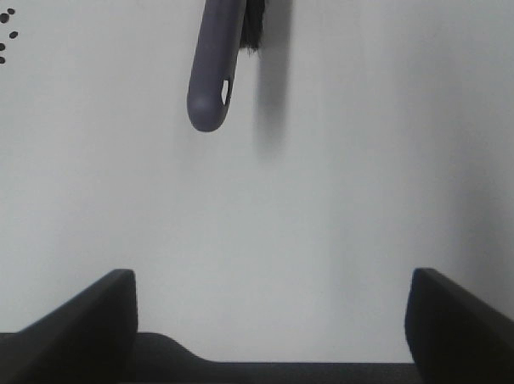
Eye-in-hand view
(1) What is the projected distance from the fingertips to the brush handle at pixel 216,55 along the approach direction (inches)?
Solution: around 8.2in
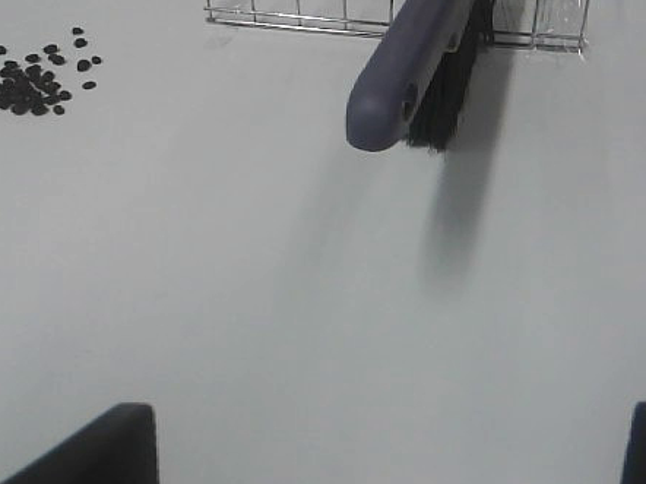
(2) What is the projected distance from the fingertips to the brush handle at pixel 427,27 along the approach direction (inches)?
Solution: around 11.0in
